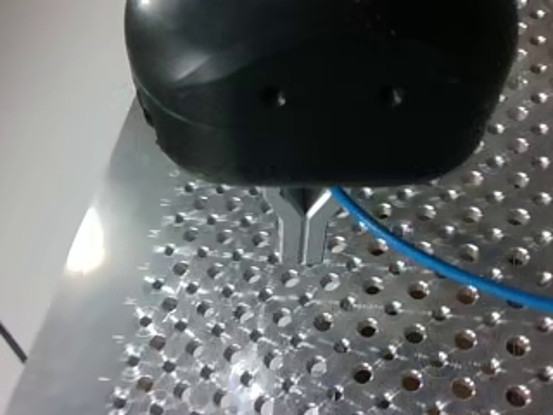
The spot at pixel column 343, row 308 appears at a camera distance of 24 centimeters.
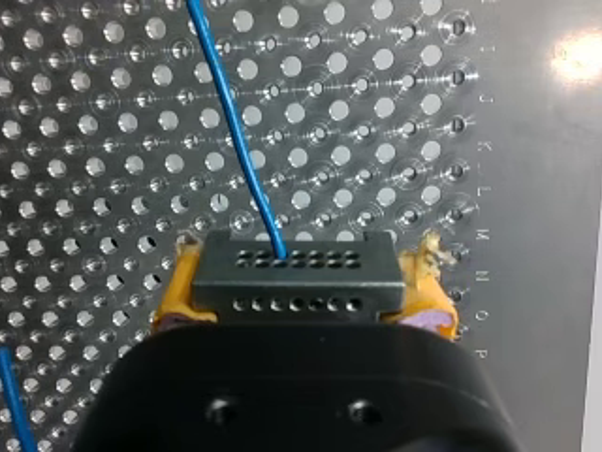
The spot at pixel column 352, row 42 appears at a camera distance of 25 centimeters.
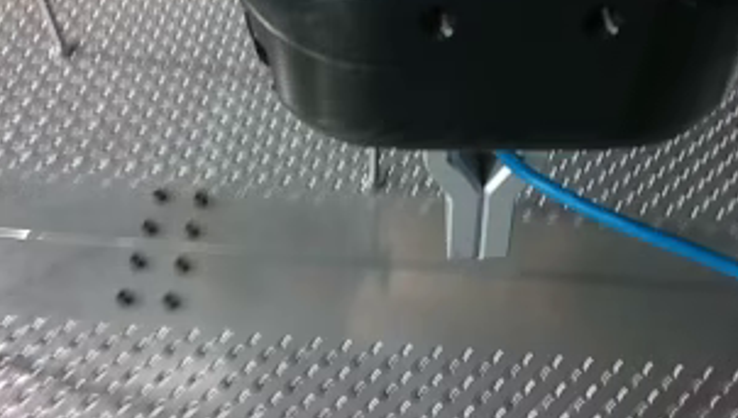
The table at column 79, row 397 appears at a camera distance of 47 centimeters.
